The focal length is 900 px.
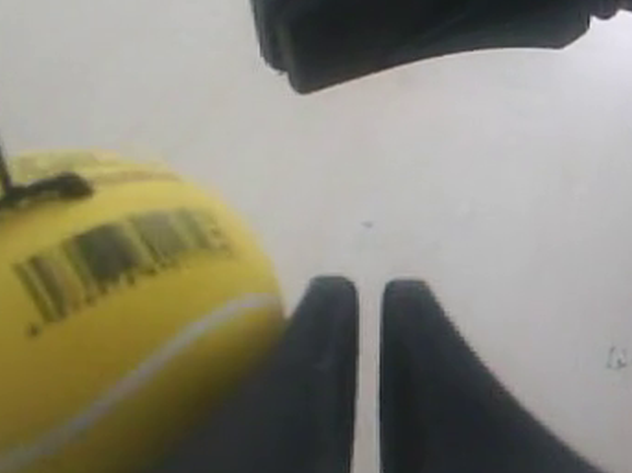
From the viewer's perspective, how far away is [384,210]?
43.2cm

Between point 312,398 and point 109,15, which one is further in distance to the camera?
point 109,15

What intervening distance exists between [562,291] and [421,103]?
0.144 meters

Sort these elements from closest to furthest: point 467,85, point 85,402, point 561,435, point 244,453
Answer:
point 244,453 → point 85,402 → point 561,435 → point 467,85

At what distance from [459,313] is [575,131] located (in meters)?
0.137

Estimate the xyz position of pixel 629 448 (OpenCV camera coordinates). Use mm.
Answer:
(115, 77, 338)

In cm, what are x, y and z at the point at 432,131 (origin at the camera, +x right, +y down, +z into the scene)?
(6.1, -5.5, 46.9)

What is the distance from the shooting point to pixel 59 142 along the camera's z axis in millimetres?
482

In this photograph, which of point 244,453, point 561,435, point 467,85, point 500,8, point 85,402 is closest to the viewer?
point 244,453

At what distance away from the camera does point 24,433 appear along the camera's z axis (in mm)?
104

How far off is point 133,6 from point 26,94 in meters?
0.099

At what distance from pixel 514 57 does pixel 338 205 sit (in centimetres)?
15.4

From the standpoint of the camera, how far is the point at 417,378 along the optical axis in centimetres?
9.0

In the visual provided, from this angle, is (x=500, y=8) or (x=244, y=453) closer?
(x=244, y=453)

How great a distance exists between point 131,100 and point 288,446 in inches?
17.67

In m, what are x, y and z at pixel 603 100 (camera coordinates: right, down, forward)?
(0.155, -0.073, 0.477)

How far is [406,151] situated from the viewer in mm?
459

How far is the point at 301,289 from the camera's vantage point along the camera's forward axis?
401mm

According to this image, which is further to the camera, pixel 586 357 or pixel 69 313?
pixel 586 357

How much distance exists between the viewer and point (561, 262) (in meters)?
0.401

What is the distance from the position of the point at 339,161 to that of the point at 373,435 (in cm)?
15.5

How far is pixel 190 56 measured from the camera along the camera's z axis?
53.1 cm

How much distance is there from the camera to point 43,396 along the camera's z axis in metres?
0.105
